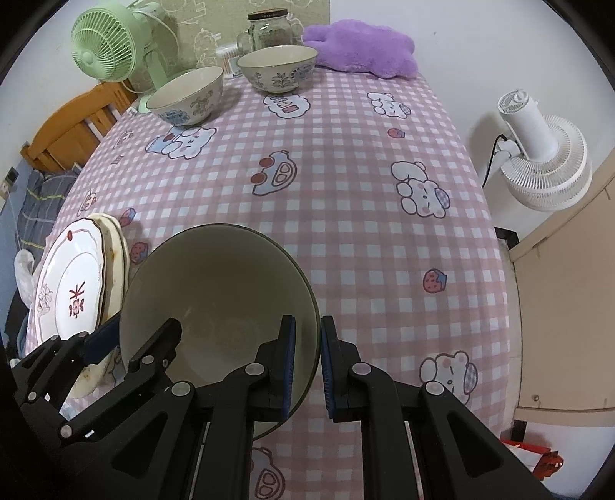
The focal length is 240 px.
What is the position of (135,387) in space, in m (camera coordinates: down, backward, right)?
(0.055, -0.075, -0.076)

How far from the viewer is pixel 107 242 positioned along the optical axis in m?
0.167

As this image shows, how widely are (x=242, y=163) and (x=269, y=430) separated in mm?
258

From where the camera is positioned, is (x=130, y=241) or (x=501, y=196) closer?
(x=130, y=241)

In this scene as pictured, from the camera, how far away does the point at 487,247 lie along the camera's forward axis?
0.197m

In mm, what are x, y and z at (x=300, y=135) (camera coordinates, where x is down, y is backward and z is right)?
(-158, -264, -6)

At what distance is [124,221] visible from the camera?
0.770 ft

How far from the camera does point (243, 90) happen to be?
328mm

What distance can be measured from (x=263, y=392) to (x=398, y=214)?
200 mm

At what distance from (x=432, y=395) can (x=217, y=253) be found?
13.6 centimetres

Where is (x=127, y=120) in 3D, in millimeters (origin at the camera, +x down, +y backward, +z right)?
(-331, -352, -412)

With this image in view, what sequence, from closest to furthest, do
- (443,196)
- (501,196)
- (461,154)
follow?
(443,196) < (461,154) < (501,196)

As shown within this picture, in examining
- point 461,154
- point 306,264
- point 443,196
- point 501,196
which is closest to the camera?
point 306,264

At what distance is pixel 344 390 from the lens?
7.1 cm

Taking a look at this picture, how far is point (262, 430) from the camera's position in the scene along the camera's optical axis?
0.092 meters

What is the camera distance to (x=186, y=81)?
0.267m

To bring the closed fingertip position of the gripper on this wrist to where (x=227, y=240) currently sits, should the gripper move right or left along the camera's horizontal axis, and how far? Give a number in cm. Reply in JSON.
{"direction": "left", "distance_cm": 4.8}

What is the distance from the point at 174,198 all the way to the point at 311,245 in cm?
17.3

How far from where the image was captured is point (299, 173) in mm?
239

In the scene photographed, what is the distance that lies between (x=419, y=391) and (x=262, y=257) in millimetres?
104

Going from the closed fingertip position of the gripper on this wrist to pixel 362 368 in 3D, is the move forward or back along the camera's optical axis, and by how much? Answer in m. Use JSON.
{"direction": "back", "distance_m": 0.052}

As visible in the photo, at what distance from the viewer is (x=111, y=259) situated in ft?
0.538

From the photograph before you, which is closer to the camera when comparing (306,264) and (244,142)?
(306,264)

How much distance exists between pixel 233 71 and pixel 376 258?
458 millimetres

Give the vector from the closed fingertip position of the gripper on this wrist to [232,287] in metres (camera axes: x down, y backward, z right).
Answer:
(-0.021, -0.021, -0.049)

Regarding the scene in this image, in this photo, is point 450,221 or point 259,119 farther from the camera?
point 259,119

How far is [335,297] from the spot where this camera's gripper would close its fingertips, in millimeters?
64
